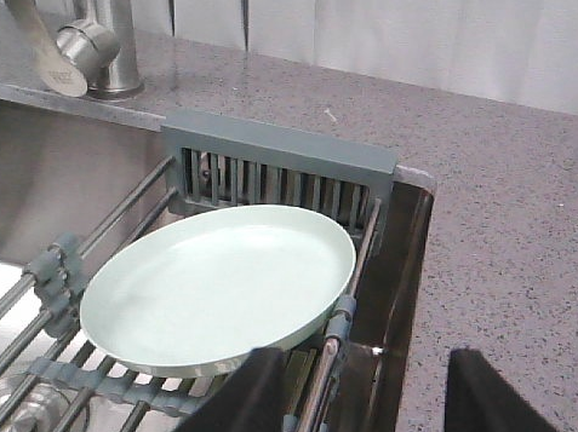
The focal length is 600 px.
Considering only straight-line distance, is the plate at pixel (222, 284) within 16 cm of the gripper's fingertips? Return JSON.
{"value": false}
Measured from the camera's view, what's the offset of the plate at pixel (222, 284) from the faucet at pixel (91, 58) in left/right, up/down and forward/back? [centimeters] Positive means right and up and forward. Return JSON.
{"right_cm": 10.9, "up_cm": -17.2, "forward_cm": -3.8}
